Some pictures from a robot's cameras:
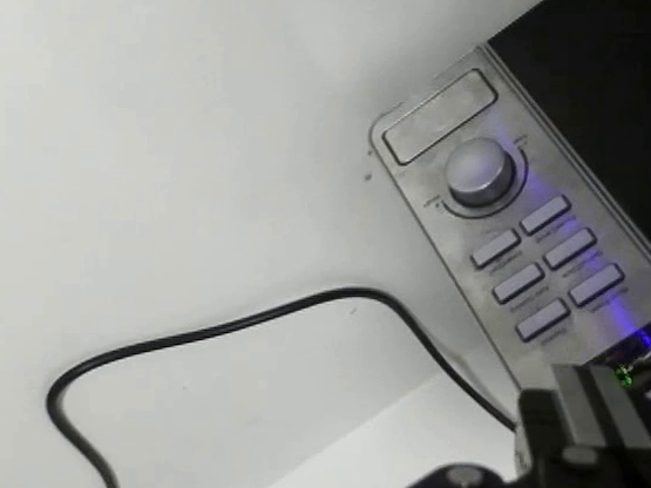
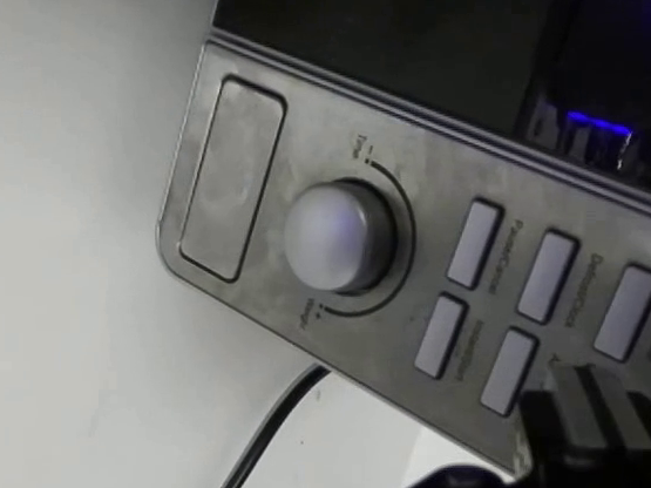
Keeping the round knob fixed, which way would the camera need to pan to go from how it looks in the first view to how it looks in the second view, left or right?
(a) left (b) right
(b)
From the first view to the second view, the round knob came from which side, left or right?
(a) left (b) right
(b)
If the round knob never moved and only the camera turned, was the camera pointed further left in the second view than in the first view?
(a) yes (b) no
(b)
